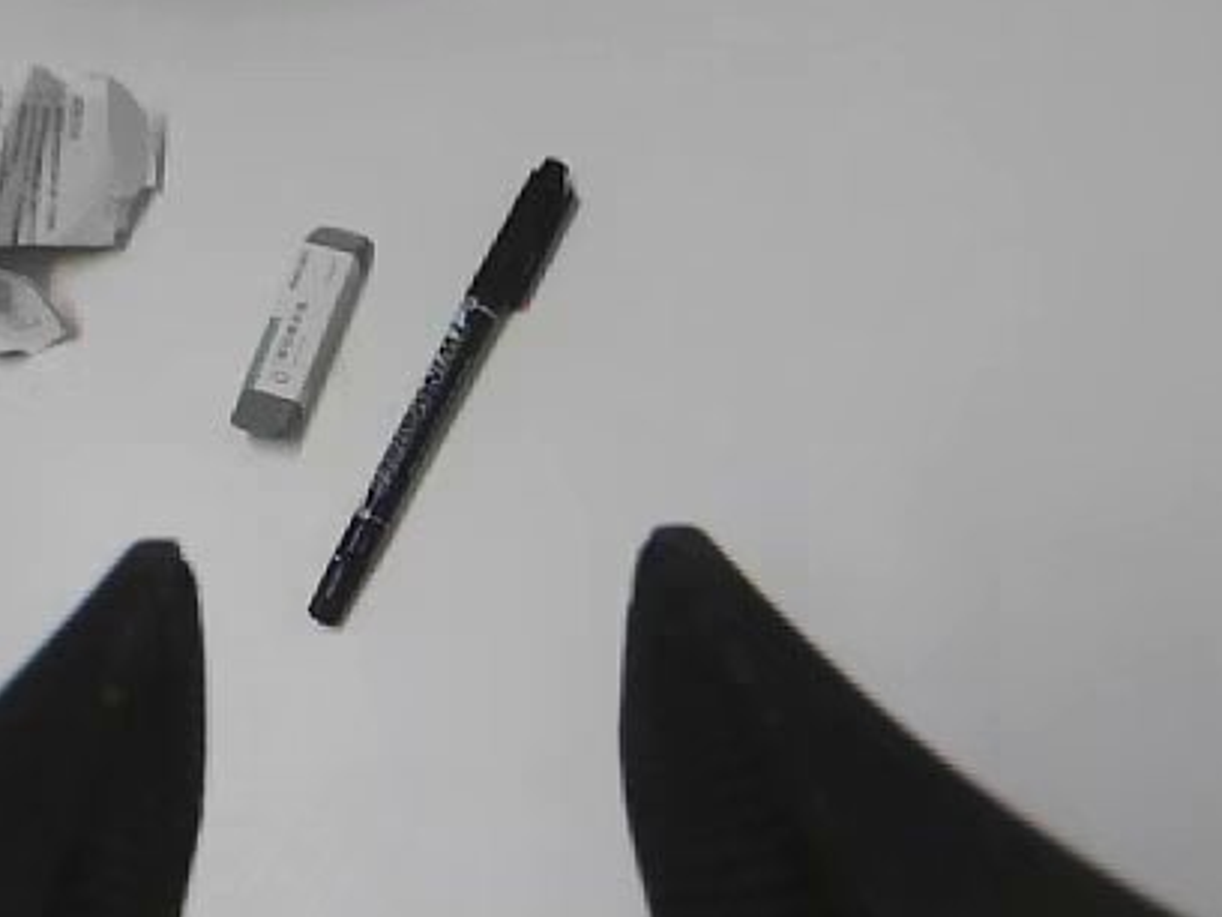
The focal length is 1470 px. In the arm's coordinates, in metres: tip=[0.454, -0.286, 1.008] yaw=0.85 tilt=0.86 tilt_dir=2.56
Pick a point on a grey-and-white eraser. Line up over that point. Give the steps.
Grey-and-white eraser: at (295, 352)
Going straight down, the gripper lands at: (560, 867)
Gap right in the picture ≈ -0.061 m
Gap up in the picture ≈ 0.125 m
Picture right, in the arm's axes = (cos(yaw), sin(yaw)) = (cos(0.85), sin(0.85)) = (0.660, 0.751)
Picture up, in the arm's axes = (-sin(yaw), cos(yaw)) = (-0.751, 0.660)
Move = gap right × picture right + gap up × picture up = -0.061 × (0.660, 0.751) + 0.125 × (-0.751, 0.660) = (-0.134, 0.037) m
New position = tip + move = (0.454, -0.286) + (-0.134, 0.037) = (0.320, -0.249) m
Distance to move = √((-0.134)² + 0.037²) = 0.139 m
Lined up to begin with (within 0.02 m)? 0.139 ≥ 0.02, so no
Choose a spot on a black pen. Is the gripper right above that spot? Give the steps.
Black pen: at (501, 289)
Going straight down, the gripper lands at: (560, 867)
Gap right in the picture ≈ -0.007 m
Gap up in the picture ≈ 0.140 m
Picture right, in the arm's axes = (cos(yaw), sin(yaw)) = (cos(0.85), sin(0.85)) = (0.660, 0.751)
Picture up, in the arm's axes = (-sin(yaw), cos(yaw)) = (-0.751, 0.660)
Move = gap right × picture right + gap up × picture up = -0.007 × (0.660, 0.751) + 0.140 × (-0.751, 0.660) = (-0.110, 0.087) m
New position = tip + move = (0.454, -0.286) + (-0.110, 0.087) = (0.344, -0.199) m
Distance to move = √((-0.110)² + 0.087²) = 0.140 m
Lined up (within 0.02 m)? 0.140 ≥ 0.02, so no
